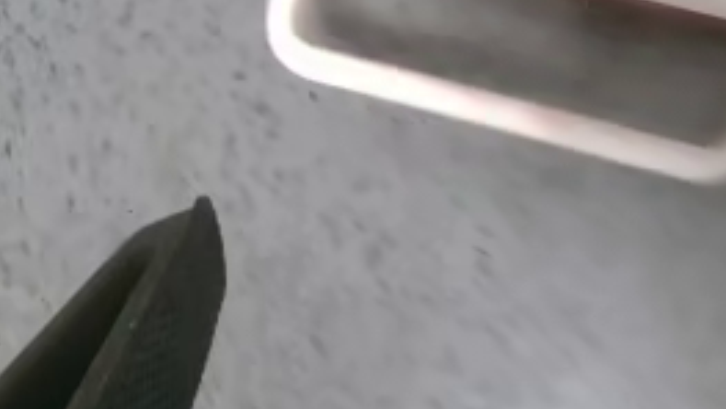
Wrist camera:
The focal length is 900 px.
Q1. point column 48, row 391 vs point column 131, row 106, which is further away
A1. Point column 131, row 106

Q2. Which is at less depth: point column 67, row 73 or point column 713, row 70?
A2. Point column 713, row 70

Q3. what is distance between point column 713, row 70 and point column 213, row 402
No need to be exact.
A3. About 20 cm

Q4. How far off is point column 213, row 402 from whoever took this picture? No need to be exact.
A4. About 32 cm

Q5. I'd like the distance from the camera to point column 9, row 327. No need to be exact.
A5. About 34 cm

Q6. What's the distance between point column 131, row 106 and point column 9, row 327? No need to be exact.
A6. About 9 cm

Q7. Point column 470, row 40 — depth? No need to be exact.
A7. About 30 cm

